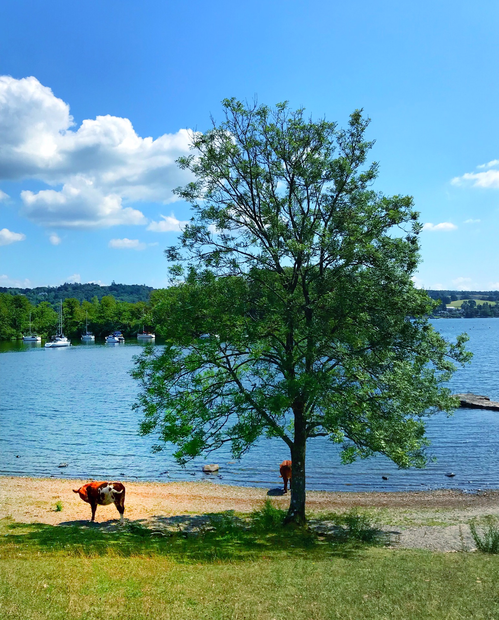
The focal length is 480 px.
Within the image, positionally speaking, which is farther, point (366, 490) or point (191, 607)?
point (366, 490)

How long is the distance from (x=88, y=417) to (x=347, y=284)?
3684 centimetres

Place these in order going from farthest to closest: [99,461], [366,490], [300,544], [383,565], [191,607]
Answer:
[99,461] > [366,490] > [300,544] > [383,565] > [191,607]

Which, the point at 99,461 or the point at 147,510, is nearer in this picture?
the point at 147,510

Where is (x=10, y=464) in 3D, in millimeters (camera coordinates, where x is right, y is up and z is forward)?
(-15432, -9972, 30828)

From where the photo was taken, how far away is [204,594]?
8.77m

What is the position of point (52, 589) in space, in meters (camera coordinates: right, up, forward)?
(-3.57, -5.08, 8.66)

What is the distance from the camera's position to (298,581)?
9.59 metres

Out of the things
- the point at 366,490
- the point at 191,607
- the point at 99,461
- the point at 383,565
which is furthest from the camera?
the point at 99,461

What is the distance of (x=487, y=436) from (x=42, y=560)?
33780mm

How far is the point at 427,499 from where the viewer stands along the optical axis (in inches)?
934

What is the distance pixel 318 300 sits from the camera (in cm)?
1521

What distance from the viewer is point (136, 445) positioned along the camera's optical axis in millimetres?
35969

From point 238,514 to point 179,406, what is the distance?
23.0 ft

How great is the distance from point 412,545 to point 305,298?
8.67 meters

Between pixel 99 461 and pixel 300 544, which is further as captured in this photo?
pixel 99 461

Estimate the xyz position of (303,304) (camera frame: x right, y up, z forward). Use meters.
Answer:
(1.81, 0.19, 16.12)

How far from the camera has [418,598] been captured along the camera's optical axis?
8.48m

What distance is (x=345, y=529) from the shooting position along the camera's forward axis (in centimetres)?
1681

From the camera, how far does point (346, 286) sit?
1508 cm

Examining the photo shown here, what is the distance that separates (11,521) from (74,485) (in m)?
8.10

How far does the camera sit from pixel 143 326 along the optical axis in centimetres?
1781

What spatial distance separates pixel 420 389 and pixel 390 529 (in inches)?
234
